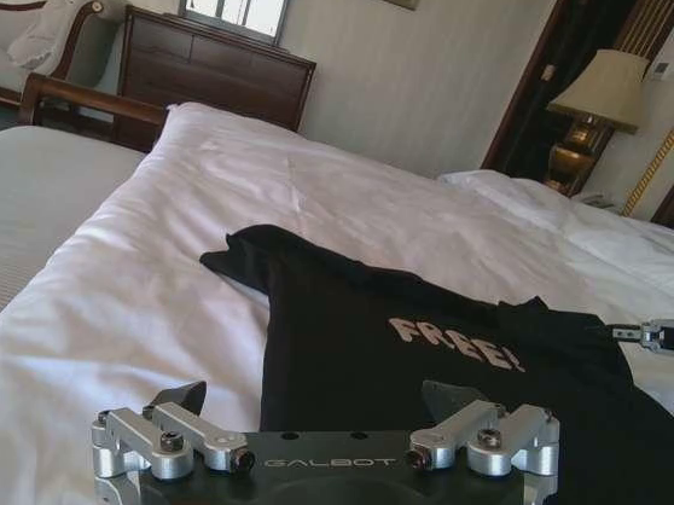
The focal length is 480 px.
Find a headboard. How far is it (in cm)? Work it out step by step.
Position in the image: (179, 61)
Edge pixels: (123, 50), (306, 94)
Size in the image = √((306 - 123)² + (94 - 50)²) = 188 px
Real size ≈ 113.7 cm
Distance = focal length × real size / size in the image = 480 × 113.7 / 188 = 290.3 cm
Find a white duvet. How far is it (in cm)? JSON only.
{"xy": [122, 320], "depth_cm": 41.0}
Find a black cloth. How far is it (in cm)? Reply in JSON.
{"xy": [358, 332], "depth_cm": 48.7}
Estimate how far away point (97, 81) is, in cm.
314.3
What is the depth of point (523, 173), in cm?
365.4
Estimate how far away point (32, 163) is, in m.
1.20
